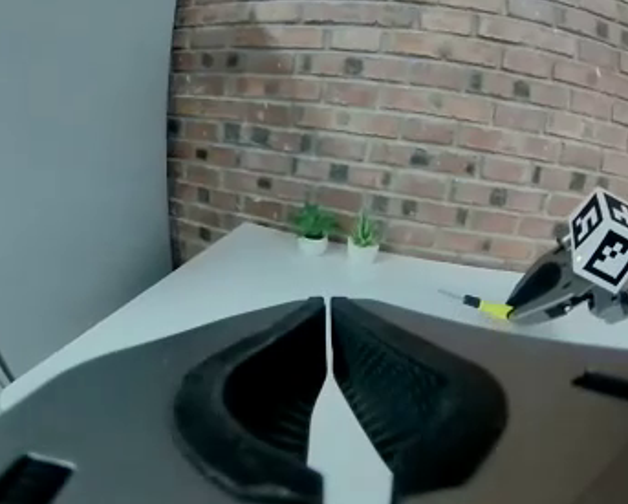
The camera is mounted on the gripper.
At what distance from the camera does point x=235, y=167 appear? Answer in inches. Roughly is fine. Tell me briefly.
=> The distance from the camera to point x=235, y=167 is 25 in.
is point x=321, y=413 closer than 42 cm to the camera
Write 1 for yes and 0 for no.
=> 1
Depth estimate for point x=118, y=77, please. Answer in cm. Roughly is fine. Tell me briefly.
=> From the lens, point x=118, y=77 is about 39 cm away.
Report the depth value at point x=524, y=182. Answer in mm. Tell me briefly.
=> From the viewpoint of this photo, point x=524, y=182 is 494 mm away.
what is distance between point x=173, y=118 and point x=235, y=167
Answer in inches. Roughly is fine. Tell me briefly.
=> From point x=173, y=118 to point x=235, y=167 it is 9 in.
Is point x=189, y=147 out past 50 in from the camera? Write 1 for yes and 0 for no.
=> 0
